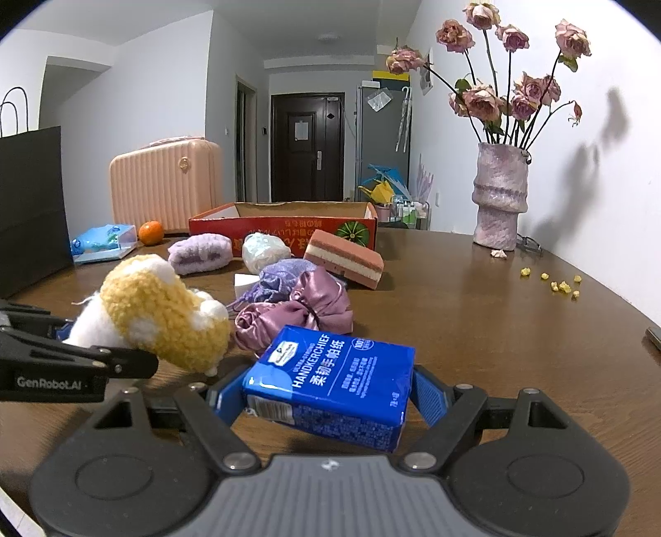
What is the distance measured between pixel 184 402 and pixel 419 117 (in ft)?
9.463

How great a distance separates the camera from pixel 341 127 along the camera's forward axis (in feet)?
14.185

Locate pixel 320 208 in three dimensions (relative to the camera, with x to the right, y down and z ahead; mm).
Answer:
(-25, -207, 689)

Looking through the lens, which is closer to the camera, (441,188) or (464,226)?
(464,226)

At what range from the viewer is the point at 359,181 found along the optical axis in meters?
3.051

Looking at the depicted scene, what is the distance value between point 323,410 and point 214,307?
0.392ft

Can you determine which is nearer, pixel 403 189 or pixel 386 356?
pixel 386 356

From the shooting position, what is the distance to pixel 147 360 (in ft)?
0.541

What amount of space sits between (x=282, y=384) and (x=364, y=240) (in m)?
0.399

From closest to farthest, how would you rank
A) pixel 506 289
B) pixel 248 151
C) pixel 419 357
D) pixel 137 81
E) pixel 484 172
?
pixel 419 357 < pixel 506 289 < pixel 484 172 < pixel 137 81 < pixel 248 151

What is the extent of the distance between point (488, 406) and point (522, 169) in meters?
0.657

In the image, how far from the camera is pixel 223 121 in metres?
2.831

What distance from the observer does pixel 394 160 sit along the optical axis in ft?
9.500

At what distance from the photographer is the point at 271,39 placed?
9.479 ft

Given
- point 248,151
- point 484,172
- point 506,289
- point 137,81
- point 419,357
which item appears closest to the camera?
point 419,357

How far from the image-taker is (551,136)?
590 mm

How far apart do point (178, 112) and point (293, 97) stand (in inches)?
94.77

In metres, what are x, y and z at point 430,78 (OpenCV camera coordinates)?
(0.727, -1.608, 1.740)

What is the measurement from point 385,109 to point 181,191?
2779 mm

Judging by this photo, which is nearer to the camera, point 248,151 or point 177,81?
point 177,81

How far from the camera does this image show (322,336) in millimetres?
149

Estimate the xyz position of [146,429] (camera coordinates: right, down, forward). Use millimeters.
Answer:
(-47, 34, 63)

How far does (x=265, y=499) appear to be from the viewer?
45 millimetres
